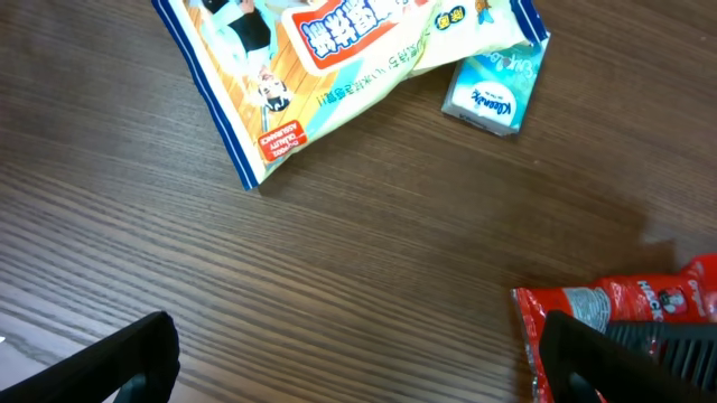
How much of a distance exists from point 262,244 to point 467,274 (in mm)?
152

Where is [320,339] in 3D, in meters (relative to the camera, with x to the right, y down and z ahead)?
(-0.028, 0.099, 0.262)

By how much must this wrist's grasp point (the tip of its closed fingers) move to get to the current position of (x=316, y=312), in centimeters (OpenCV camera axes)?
(-3.0, 4.6, 16.7)

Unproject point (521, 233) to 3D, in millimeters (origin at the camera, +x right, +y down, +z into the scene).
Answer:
(123, 24, 275)

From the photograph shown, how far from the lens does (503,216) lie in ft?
0.900

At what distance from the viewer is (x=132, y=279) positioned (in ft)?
0.824

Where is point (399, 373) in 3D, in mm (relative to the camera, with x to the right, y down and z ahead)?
(30, 126, 268)

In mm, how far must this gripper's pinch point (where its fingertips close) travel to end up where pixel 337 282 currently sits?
170

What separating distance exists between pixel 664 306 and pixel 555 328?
0.251 m

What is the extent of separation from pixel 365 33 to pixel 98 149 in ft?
0.651

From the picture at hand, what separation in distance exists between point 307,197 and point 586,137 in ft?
0.720

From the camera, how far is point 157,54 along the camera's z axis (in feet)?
0.827

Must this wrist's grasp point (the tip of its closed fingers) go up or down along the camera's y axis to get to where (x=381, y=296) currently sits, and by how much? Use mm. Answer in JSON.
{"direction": "down", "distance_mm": 35}

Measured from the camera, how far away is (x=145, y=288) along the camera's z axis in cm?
25.2

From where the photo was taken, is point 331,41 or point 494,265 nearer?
point 331,41

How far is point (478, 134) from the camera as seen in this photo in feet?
0.894

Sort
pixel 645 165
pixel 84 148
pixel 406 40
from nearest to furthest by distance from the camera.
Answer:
pixel 406 40
pixel 84 148
pixel 645 165

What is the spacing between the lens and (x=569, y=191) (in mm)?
279

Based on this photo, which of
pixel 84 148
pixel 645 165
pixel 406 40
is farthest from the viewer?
pixel 645 165

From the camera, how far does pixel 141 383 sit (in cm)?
8.3

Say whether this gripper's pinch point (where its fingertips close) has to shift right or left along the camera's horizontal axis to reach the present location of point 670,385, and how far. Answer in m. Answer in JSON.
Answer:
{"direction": "right", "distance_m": 0.052}

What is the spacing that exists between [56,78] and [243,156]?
147 mm

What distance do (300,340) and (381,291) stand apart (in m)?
0.068

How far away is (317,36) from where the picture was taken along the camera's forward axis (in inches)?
9.08

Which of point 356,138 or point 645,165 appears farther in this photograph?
point 645,165

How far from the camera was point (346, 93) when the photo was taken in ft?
0.743
